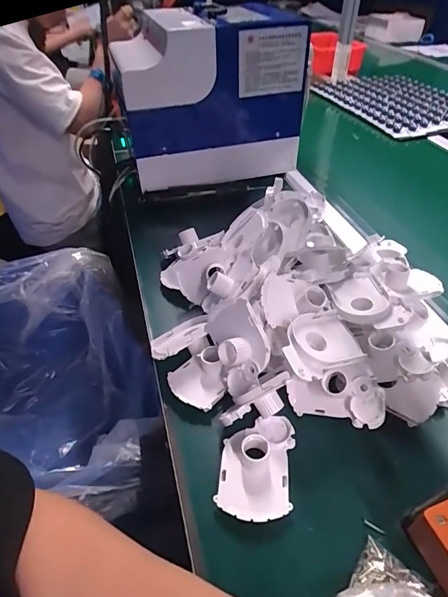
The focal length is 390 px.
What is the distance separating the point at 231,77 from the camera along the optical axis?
608 mm

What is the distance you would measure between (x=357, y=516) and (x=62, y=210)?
95.4 centimetres

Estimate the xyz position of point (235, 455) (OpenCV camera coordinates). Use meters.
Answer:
(0.011, 0.156, 0.390)

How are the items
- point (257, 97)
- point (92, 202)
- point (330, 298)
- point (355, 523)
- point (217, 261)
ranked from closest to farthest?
point (355, 523)
point (330, 298)
point (217, 261)
point (257, 97)
point (92, 202)

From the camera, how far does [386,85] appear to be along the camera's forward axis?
3.818 ft

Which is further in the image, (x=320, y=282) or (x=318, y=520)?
(x=320, y=282)

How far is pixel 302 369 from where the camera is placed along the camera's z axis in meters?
0.375

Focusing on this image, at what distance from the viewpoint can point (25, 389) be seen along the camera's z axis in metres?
0.860

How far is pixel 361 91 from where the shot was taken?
1.124 meters

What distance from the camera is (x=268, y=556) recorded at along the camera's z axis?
13.18 inches

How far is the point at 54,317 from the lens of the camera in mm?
904

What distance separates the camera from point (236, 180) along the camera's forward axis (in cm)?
78.5

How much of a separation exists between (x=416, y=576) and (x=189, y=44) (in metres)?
0.702

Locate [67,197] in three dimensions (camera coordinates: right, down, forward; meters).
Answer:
(-0.406, -0.263, 1.012)

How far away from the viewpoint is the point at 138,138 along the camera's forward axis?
30.80 inches

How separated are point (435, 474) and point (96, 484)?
0.401 m

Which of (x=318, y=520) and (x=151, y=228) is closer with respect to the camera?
(x=318, y=520)

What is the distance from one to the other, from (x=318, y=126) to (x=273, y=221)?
0.969 meters

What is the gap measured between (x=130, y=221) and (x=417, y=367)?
1.833ft

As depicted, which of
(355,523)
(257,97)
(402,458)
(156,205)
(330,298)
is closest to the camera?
(355,523)

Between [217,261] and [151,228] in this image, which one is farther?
[151,228]

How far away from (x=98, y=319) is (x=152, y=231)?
0.663 ft

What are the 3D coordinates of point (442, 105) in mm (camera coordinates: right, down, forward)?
(585, -519, 1041)
